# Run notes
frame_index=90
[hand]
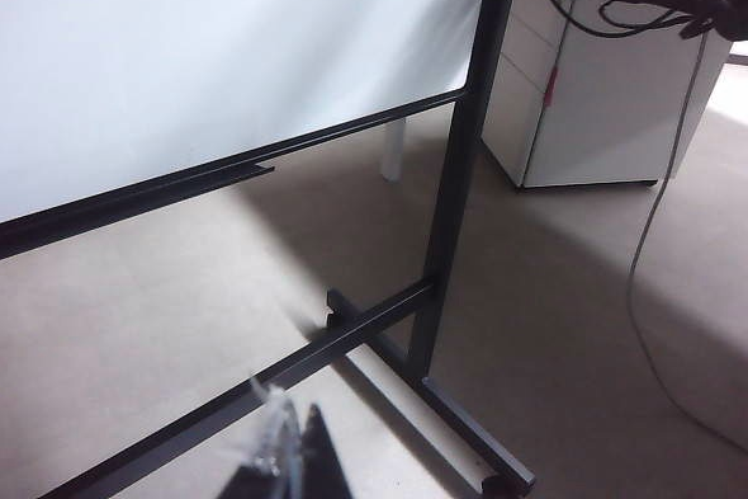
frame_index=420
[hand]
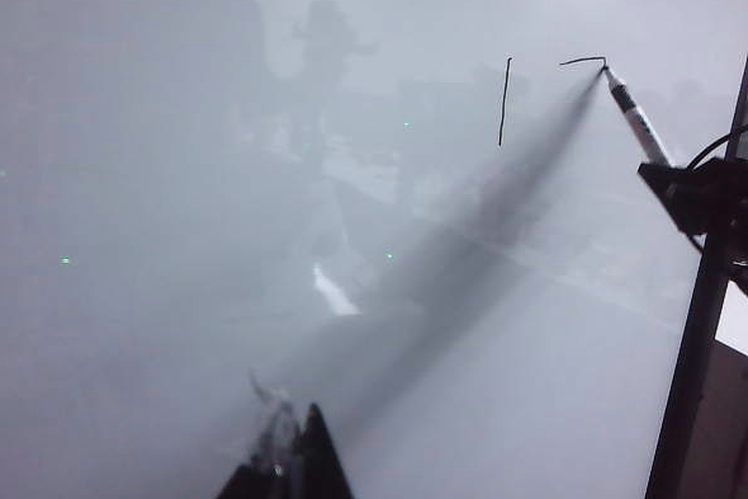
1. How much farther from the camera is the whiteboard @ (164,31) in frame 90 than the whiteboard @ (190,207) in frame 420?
65 mm.
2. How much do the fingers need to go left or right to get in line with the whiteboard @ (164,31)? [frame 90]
142 mm to the left.
